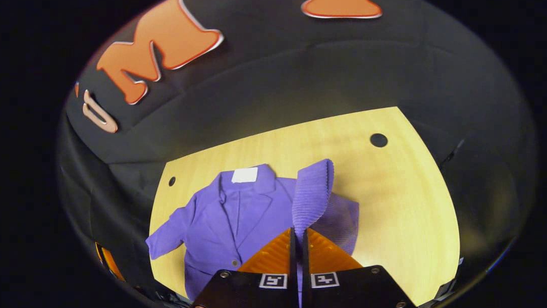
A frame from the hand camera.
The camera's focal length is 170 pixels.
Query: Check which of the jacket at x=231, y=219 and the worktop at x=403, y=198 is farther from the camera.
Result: jacket
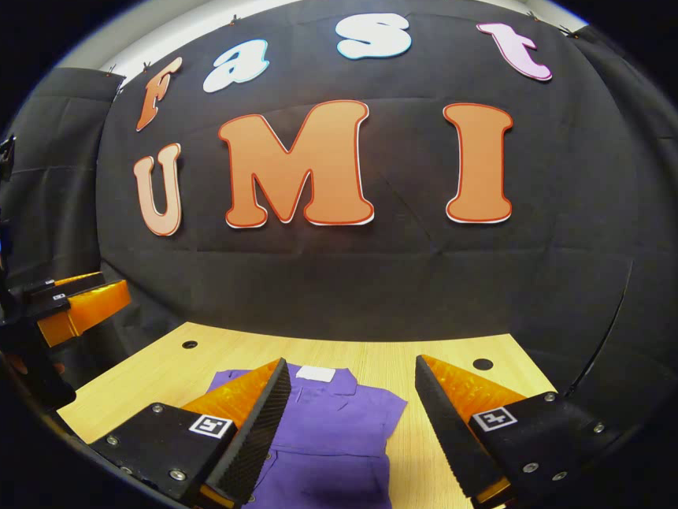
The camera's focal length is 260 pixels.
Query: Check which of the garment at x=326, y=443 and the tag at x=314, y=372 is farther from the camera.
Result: tag
